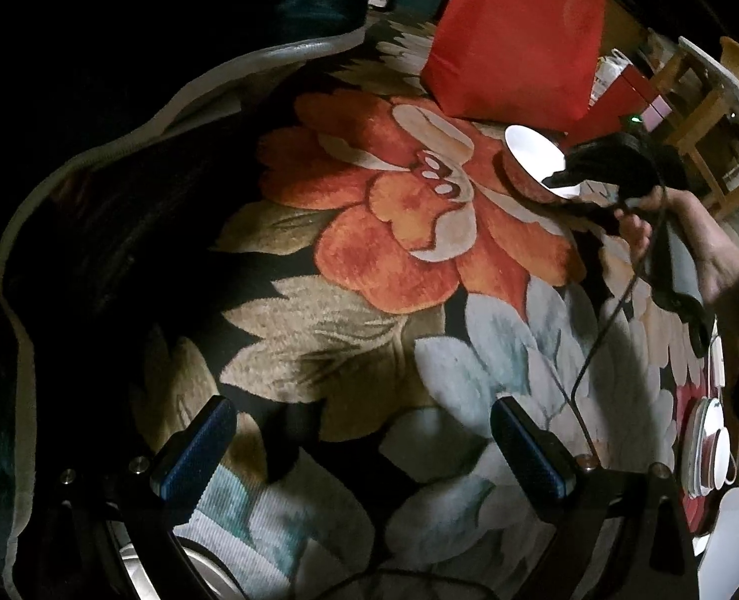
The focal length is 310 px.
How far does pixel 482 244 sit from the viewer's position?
0.278m

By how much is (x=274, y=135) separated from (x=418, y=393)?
0.913 ft

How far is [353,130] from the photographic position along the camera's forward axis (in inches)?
11.68

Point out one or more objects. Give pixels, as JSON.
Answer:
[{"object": "black cable", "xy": [611, 319]}]

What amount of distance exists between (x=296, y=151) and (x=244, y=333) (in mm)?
183

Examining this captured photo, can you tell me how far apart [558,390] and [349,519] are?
21.7 centimetres

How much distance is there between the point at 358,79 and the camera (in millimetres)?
341

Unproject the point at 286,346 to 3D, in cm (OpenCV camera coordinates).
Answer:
(-5.8, 3.2, 20.7)

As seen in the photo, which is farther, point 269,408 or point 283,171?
point 283,171

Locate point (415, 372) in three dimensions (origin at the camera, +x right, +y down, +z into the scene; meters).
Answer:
(0.034, 0.053, 0.221)

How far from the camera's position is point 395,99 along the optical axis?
1.114ft

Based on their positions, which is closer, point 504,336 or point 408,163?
point 504,336

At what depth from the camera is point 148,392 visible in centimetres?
17.0

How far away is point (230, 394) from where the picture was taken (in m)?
0.186

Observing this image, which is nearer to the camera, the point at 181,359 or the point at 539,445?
the point at 539,445

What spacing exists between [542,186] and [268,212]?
0.270 metres

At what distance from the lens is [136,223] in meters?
0.206

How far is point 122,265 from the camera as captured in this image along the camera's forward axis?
19.2 cm
